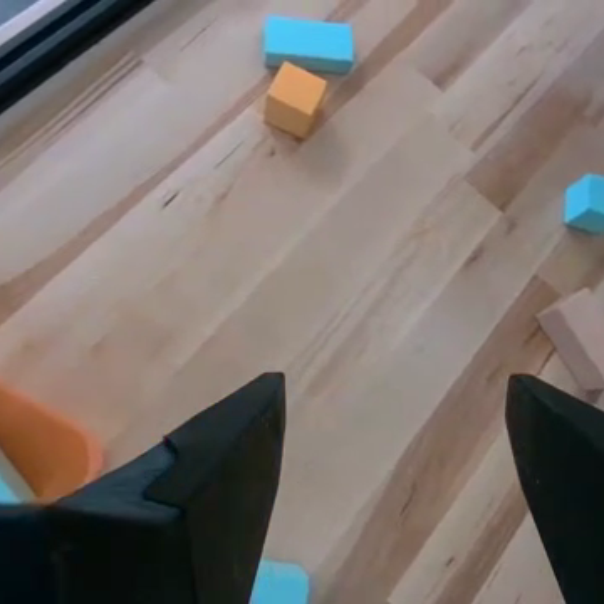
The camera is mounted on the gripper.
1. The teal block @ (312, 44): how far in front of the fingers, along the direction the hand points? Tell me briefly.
About 12.3 inches.
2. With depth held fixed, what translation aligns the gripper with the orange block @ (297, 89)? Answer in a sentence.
Go 1.9 inches left and 2.7 inches up.
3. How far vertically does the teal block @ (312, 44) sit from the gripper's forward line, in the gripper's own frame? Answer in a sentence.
Offset is 3.9 inches up.
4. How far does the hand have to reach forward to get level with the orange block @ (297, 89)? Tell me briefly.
Looks like 10.7 inches.
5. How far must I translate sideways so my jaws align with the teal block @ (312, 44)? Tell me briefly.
Should be 1.6 inches left.
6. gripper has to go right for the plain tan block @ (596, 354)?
Yep
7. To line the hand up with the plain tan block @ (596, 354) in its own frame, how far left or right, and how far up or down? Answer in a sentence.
Go 5.7 inches right and 3.7 inches down.
